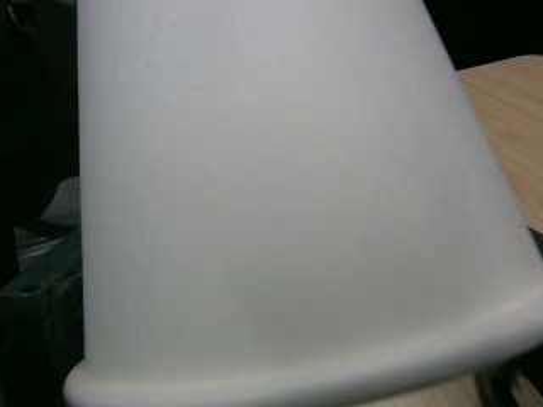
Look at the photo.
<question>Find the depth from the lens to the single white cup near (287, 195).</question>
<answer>5.5 cm</answer>
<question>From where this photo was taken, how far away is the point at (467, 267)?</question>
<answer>5.8 cm</answer>
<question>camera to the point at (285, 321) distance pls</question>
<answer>5.3 cm</answer>
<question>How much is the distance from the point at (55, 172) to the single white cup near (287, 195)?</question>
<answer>28.9 cm</answer>
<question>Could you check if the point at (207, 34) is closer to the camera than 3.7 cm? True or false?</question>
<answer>False</answer>
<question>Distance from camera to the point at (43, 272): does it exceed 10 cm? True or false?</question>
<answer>False</answer>
